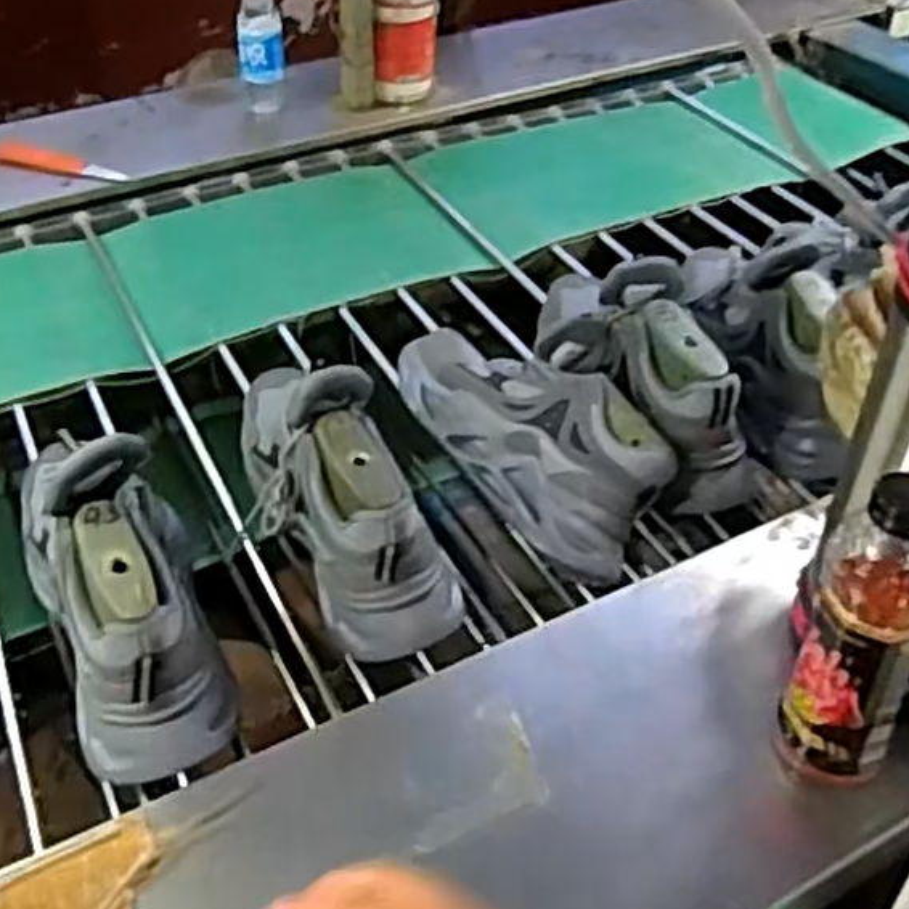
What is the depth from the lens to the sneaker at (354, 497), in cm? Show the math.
Edges: (277, 368), (406, 658)
True size across the line of sight: about 25.6 cm
Size in pixels = sqrt((406 - 277)^2 + (658 - 368)^2) = 317 px
Focal length: about 1080 px
Depth = focal length * true size / size in pixels = 1080 * 25.6 / 317 = 87.2 cm
